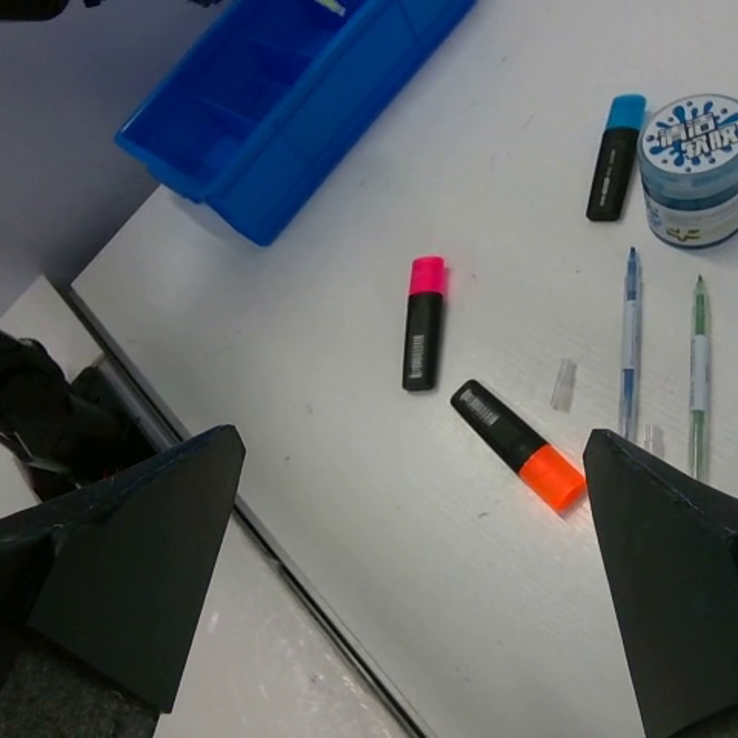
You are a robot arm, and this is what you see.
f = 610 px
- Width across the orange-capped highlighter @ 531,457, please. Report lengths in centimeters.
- 2.5 centimeters.
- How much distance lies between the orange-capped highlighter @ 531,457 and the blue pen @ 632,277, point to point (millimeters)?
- 138 millimeters.
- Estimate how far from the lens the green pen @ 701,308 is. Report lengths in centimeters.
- 37.0 centimeters.
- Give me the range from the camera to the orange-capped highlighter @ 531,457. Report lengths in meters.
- 0.359 meters.
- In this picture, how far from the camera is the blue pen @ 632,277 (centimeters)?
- 39.5 centimeters.
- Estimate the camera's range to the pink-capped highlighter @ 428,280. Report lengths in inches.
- 17.7 inches.
